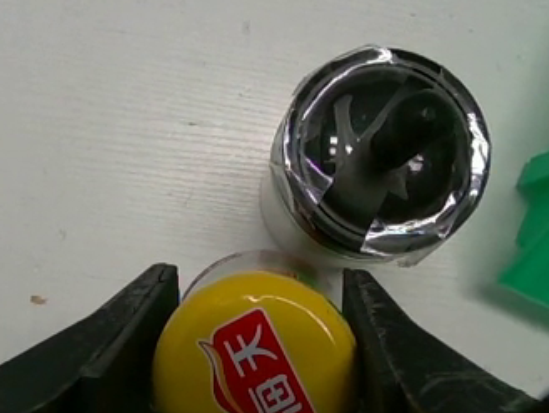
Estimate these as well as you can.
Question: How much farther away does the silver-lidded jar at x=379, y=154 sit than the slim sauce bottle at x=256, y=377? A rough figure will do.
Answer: 0.08 metres.

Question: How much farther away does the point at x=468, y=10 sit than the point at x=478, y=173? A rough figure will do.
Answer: 0.12 metres.

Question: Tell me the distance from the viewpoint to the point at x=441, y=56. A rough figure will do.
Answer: 0.31 metres.

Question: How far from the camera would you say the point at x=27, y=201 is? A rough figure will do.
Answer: 0.29 metres.

